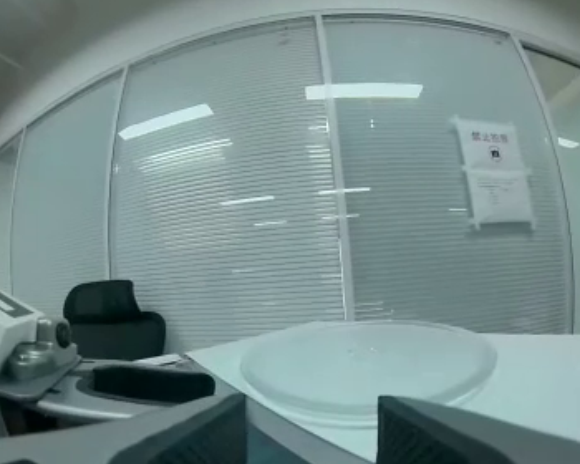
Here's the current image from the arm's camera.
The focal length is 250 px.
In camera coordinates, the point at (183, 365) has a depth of 285 millimetres.
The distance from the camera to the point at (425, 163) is 904 millimetres.
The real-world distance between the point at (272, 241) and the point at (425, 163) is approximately 667 millimetres.
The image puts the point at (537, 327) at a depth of 706 millimetres.
